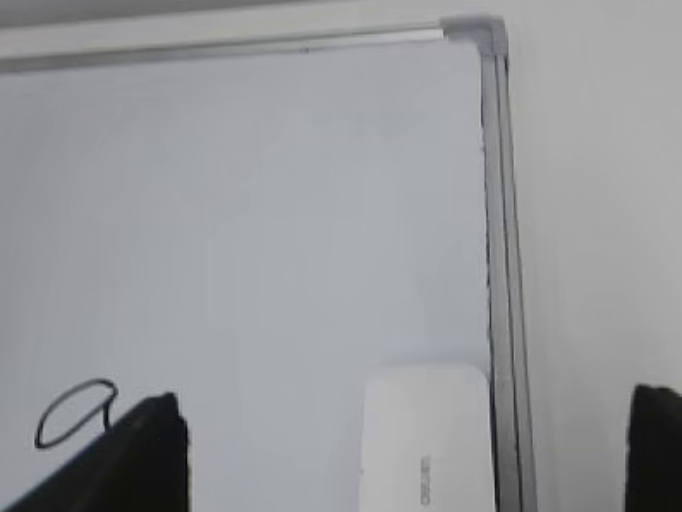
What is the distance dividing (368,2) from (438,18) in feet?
0.20

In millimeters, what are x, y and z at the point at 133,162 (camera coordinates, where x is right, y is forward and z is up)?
(-138, 580, 62)

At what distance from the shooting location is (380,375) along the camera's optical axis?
423 mm

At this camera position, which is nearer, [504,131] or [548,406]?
[548,406]

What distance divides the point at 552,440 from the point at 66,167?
371 millimetres

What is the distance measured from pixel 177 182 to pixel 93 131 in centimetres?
8.9

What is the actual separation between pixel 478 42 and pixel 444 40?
2.5 cm

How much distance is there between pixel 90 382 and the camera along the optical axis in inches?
18.66

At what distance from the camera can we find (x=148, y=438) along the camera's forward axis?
0.343 ft

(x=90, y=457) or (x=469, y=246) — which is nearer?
(x=90, y=457)

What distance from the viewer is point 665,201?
1.588ft

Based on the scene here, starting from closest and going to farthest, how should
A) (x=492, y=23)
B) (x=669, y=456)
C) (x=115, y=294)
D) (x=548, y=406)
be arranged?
(x=669, y=456) < (x=548, y=406) < (x=115, y=294) < (x=492, y=23)

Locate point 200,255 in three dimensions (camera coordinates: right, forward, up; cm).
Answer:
(-8.5, 51.8, 0.0)

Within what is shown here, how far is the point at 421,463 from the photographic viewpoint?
1.273 feet

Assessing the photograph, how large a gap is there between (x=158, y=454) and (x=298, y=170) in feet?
1.47

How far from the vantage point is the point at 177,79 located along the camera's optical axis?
2.056 feet

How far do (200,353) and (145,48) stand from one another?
284 millimetres

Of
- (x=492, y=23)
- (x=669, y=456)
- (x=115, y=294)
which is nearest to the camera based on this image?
(x=669, y=456)

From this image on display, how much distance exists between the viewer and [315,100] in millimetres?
588

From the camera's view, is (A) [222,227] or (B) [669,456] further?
(A) [222,227]

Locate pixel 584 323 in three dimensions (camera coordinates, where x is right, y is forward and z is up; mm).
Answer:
(131, 444, -36)

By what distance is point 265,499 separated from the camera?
412mm

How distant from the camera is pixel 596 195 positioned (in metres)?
0.50
